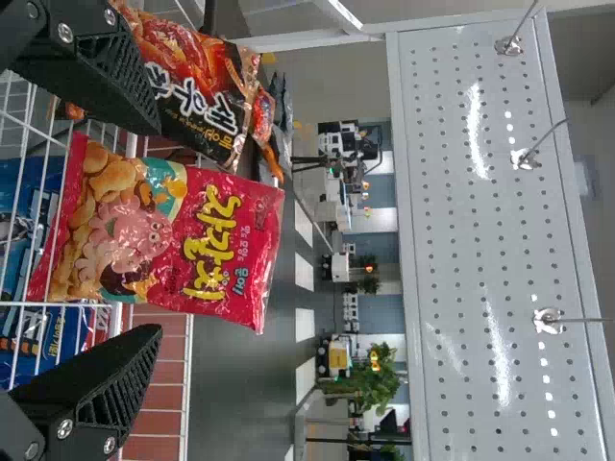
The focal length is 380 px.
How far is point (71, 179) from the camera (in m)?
0.39
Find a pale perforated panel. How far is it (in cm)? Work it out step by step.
Location: (491, 240)
Opposite edges: (400, 245), (585, 233)
Span in pixels = √((585 − 400)² + (245 − 233)²) = 185 px
True span ≈ 19.1 cm
Depth = focal length × true span / span in pixels = 380 × 19.1 / 185 = 39.2 cm
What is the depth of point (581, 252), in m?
0.39
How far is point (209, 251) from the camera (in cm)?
40.7
